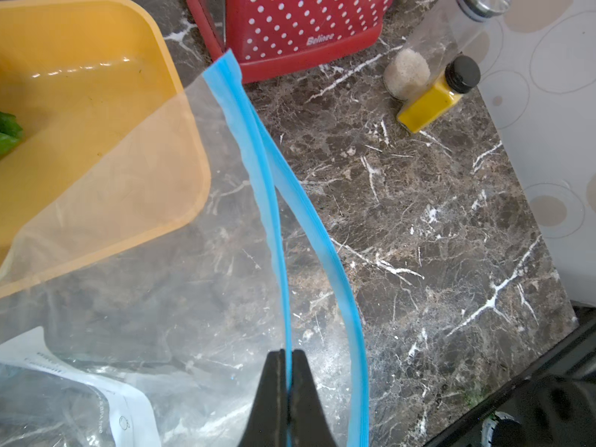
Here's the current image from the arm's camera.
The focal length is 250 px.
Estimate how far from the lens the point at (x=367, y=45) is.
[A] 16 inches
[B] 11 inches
[A] 16 inches

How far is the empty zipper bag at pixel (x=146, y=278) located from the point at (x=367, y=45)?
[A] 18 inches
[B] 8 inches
[A] 18 inches

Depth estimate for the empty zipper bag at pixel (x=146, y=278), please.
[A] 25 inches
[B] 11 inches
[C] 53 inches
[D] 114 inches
[B] 11 inches

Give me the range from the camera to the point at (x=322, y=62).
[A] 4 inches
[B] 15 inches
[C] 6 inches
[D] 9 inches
[B] 15 inches

